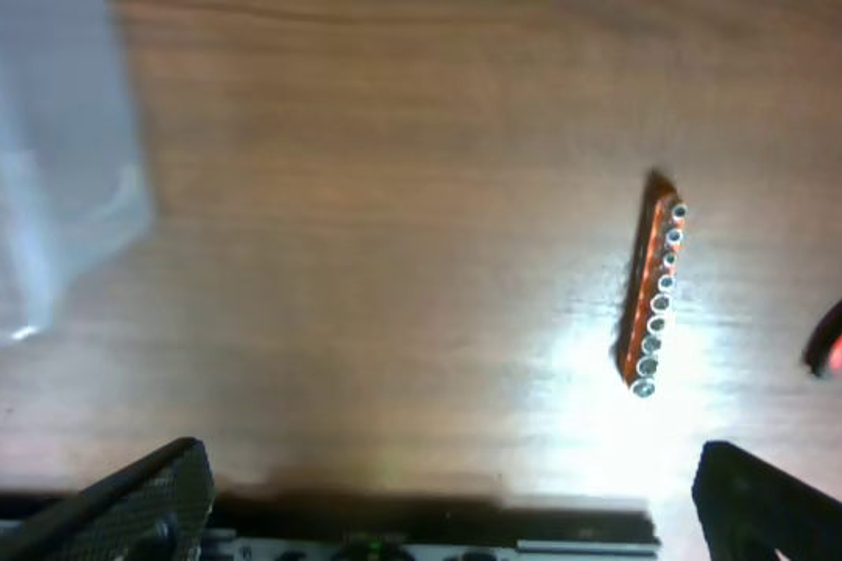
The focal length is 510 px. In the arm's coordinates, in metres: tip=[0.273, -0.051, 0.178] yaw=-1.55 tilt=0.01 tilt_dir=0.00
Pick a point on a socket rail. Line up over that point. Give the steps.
Socket rail: at (652, 290)
Spot straight below the gripper: (449, 198)
Error right in the picture ~ 0.111 m
Error up in the picture ~ -0.048 m
Picture right, in the arm's axes = (cos(yaw), sin(yaw)) = (cos(-1.55), sin(-1.55)) = (0.021, -1.000)
Picture up, in the arm's axes = (-sin(yaw), cos(yaw)) = (1.000, 0.021)
Move = error right * picture right + error up * picture up = 0.111 * (0.021, -1.000) + (-0.048) * (1.000, 0.021) = (-0.046, -0.112) m
Target = tip + move = (0.273, -0.051) + (-0.046, -0.112) = (0.227, -0.163) m
Length of the move = sqrt((-0.046)**2 + (-0.112)**2) = 0.121 m
Lined up before the move (within 0.02 m)? 0.121 >= 0.02, so no
